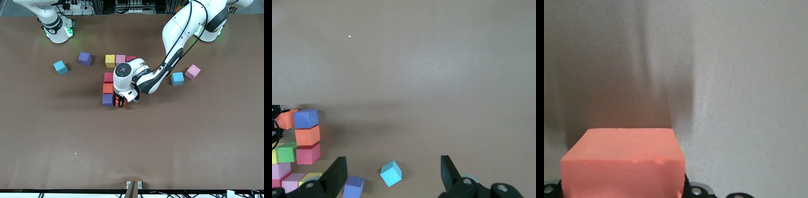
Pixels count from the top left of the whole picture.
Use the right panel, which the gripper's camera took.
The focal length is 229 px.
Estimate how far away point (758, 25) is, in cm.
15.1
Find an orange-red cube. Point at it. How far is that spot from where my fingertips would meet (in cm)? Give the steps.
Where the fingertips would meet: at (628, 176), depth ≈ 16.4 cm
Orange-red cube: at (622, 181), depth ≈ 10.9 cm
Ahead = object depth − fingertip depth = 10.9 − 16.4 = -5.5 cm
Right of the fingertips ≈ 0.0 cm
Down from the fingertips ≈ -1.8 cm
Straight-line distance = √(ahead² + right² + down²) = √((-5.5)² + 0.0² + (-1.8)²) = 5.8 cm
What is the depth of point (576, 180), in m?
0.109
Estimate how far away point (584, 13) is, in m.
0.144
